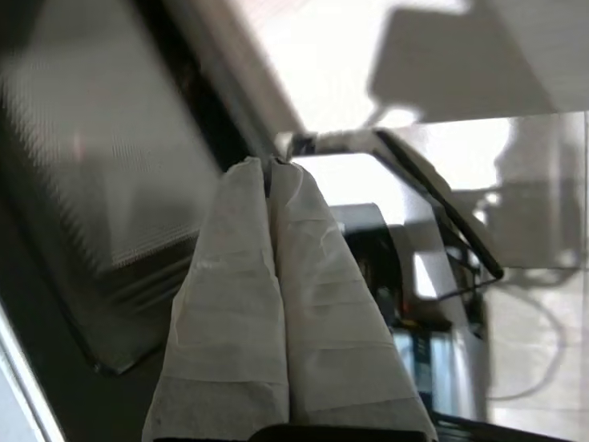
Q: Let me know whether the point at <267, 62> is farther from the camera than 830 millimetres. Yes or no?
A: no
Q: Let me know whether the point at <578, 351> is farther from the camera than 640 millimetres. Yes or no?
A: yes
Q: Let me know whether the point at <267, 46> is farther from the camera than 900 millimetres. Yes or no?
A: no
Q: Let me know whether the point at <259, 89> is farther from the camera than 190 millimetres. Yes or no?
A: yes
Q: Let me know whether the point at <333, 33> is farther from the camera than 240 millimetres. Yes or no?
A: yes
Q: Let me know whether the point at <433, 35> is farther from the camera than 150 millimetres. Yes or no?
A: yes
